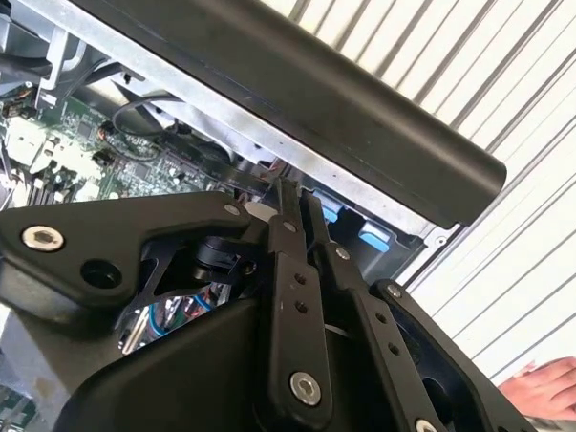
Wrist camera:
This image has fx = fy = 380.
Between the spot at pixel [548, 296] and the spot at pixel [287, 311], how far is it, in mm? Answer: 393 millimeters
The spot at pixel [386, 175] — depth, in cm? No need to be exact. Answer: 17 centimeters
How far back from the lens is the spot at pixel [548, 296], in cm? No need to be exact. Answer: 37 centimeters
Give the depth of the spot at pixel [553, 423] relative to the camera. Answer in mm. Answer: 809 millimeters
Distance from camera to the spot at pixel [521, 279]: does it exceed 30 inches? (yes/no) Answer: no
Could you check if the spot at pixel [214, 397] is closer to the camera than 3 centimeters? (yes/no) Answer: no
